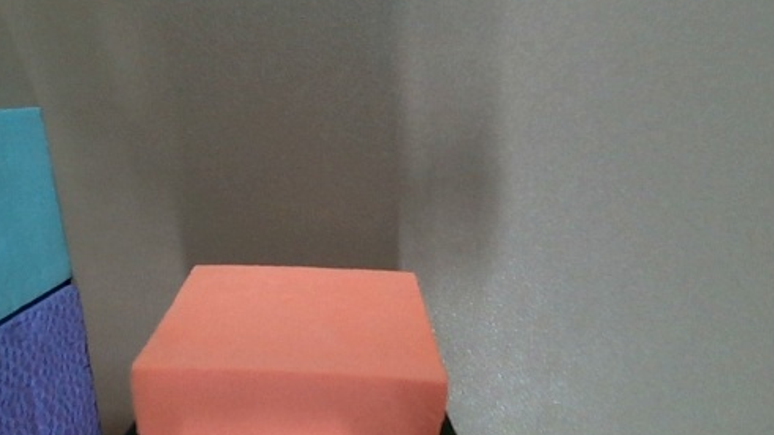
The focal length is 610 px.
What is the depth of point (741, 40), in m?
0.17
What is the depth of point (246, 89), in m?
0.19
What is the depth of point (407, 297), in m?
0.15
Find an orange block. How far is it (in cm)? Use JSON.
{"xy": [290, 383], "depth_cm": 11.5}
